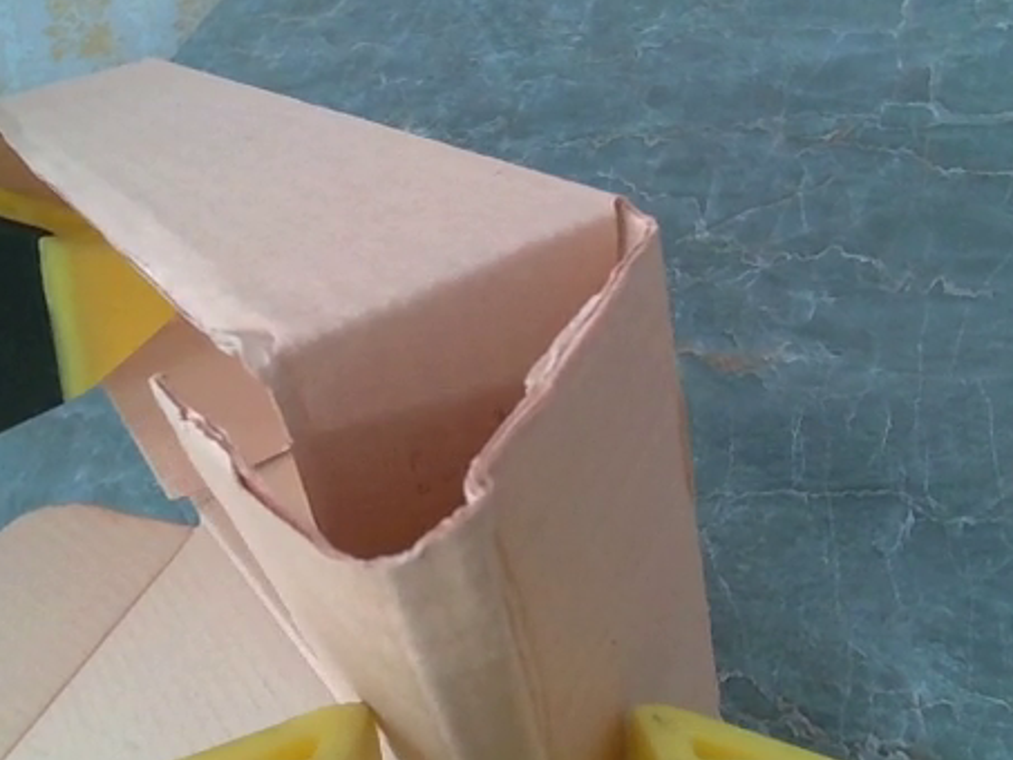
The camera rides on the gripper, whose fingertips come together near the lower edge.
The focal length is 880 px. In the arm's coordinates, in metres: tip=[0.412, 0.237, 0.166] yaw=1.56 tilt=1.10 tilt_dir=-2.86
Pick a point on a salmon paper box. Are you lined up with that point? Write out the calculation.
Salmon paper box: pixel (410, 403)
Going straight down, the gripper lands at: (509, 746)
Error right in the image ≈ 0.010 m, ignoring height (the point only appears left of the landing spot because of the viewpoint)
Error up in the image ≈ 0.020 m
Image right, in the arm's axes = (cos(yaw), sin(yaw)) = (cos(1.56), sin(1.56)) = (0.011, 1.000)
Image up, in the arm's axes = (-sin(yaw), cos(yaw)) = (-1.000, 0.011)
Move = error right * image right + error up * image up = 0.010 * (0.011, 1.000) + 0.020 * (-1.000, 0.011) = (-0.020, 0.010) m
Target = tip + move = (0.412, 0.237) + (-0.020, 0.010) = (0.392, 0.247) m
Distance to move = sqrt((-0.020)^2 + 0.010^2) = 0.022 m
Lined up (within 0.02 m)? 0.022 >= 0.02, so no
